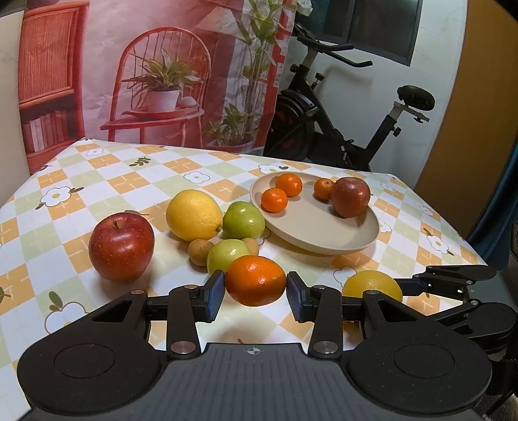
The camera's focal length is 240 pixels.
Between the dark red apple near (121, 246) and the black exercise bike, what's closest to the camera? The dark red apple is closer.
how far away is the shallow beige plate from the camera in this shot It's roughly 33 centimetres from the lens.
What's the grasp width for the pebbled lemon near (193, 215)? That'd be about 6 centimetres.
